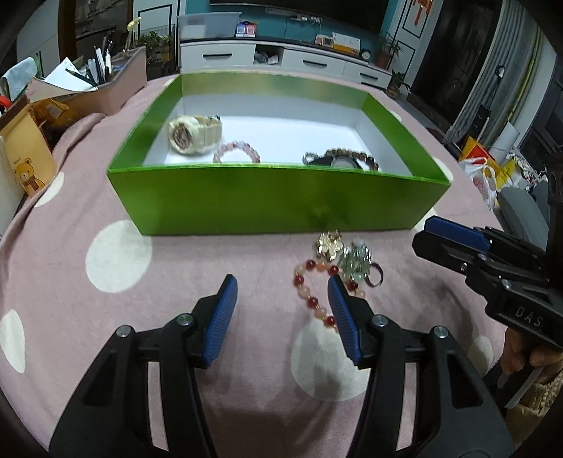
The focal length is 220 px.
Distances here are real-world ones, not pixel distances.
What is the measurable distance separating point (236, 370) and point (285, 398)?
37 millimetres

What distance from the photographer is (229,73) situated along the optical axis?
8.88 inches

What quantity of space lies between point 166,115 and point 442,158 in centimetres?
50.4

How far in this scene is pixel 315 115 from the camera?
0.971 ft

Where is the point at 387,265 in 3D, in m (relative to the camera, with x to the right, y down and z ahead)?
(0.098, 0.038, 0.180)

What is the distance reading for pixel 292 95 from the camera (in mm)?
265

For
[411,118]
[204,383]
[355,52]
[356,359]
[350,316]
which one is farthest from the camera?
[355,52]

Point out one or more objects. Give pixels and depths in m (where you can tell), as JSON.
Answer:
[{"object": "yellow bear bottle", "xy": [24, 159]}, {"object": "pink bead bracelet", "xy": [235, 152]}, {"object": "green box", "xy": [281, 201], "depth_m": 0.145}, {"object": "cream watch", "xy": [193, 132], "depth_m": 0.195}, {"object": "red bead bracelet", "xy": [309, 296]}, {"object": "gold flower brooch", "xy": [329, 243], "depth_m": 0.169}]

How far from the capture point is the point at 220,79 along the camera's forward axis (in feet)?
0.756

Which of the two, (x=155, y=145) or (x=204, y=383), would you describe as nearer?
(x=204, y=383)

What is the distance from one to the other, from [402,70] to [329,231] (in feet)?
9.379

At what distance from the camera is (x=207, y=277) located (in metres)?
0.149

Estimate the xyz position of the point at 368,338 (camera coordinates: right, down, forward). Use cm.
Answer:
(3.3, 4.4, 6.9)

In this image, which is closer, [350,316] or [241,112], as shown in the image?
[350,316]

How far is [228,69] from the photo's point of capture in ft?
4.577

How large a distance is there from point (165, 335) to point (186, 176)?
0.086 metres

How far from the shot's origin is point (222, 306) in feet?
0.302

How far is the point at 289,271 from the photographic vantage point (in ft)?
0.535
